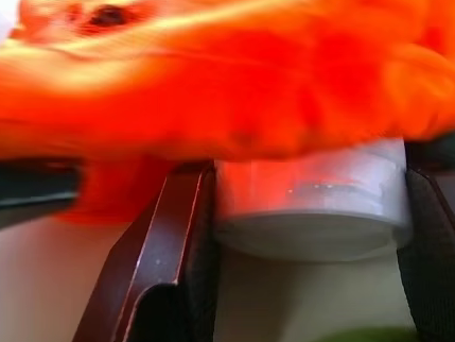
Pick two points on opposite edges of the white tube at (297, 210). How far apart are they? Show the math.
Real size: about 3.3 cm
Opposite edges: (220, 221), (407, 195)
Size in the image = sqrt((407 - 220)^2 + (221 - 195)^2) = 189 px
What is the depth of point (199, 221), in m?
0.07
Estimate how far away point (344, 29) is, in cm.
6.1
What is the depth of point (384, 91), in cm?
6.6
